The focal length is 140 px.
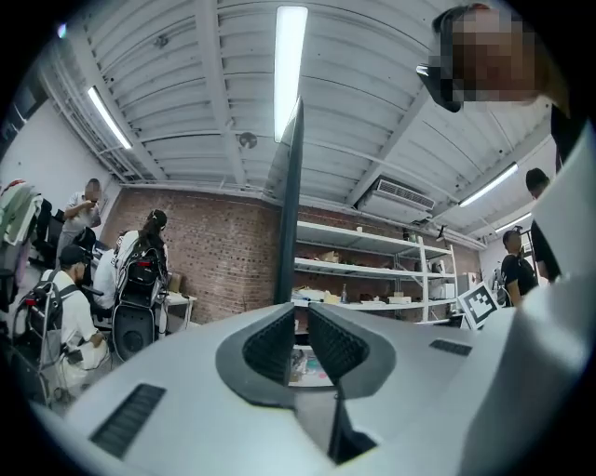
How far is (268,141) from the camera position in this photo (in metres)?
1.689

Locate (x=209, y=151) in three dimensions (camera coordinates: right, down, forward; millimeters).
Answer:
(-1422, -1374, 1833)

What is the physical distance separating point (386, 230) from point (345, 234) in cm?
140.1

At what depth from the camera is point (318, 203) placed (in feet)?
7.684

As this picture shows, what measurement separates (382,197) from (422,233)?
1.695m

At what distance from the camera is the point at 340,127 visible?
4.551 ft

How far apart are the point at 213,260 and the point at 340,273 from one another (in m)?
1.935

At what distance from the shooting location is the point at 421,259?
1.755 m

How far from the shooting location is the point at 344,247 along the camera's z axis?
86.88 inches

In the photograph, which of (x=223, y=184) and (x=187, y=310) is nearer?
(x=187, y=310)

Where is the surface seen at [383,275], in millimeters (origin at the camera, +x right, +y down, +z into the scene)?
(1252, 586, 1855)

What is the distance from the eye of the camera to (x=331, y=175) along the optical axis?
2.137 metres

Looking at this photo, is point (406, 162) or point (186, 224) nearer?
point (406, 162)

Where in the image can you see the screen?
[291,205]

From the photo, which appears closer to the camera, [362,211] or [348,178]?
[348,178]

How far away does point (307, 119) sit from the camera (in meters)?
1.343

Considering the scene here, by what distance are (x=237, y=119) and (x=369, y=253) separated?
9.127 ft

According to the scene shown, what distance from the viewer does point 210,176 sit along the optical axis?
2.385 meters
